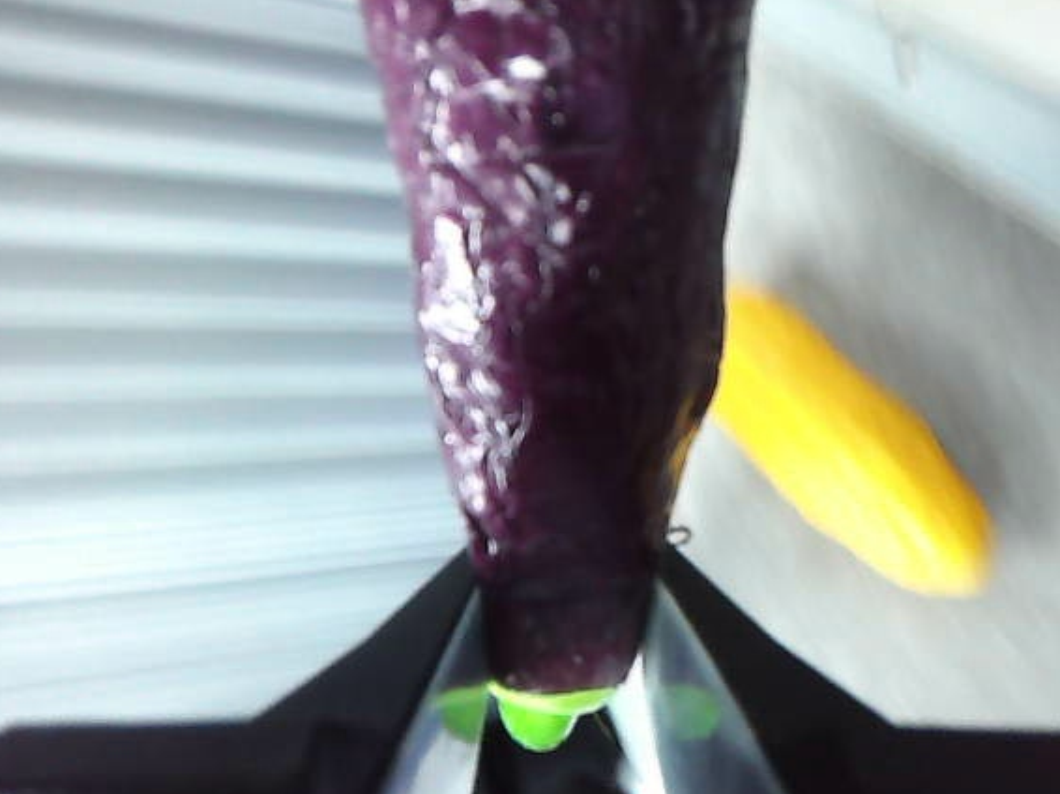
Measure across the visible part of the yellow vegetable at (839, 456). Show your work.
Physical size ≈ 4.5 cm
Edge pixels: (796, 508), (892, 396)
Apparent size = √((892 - 796)² + (508 - 396)²) = 148 px
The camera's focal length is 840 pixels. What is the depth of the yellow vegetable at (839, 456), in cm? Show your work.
Depth = focal length × physical size / apparent size = 840 × 4.5 / 148 = 25.5 cm
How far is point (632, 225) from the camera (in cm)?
7.7
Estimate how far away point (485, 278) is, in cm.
8.0
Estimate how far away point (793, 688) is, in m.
0.09
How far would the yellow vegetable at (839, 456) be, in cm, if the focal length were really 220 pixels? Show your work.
Depth = focal length × physical size / apparent size = 220 × 4.5 / 148 = 6.7 cm
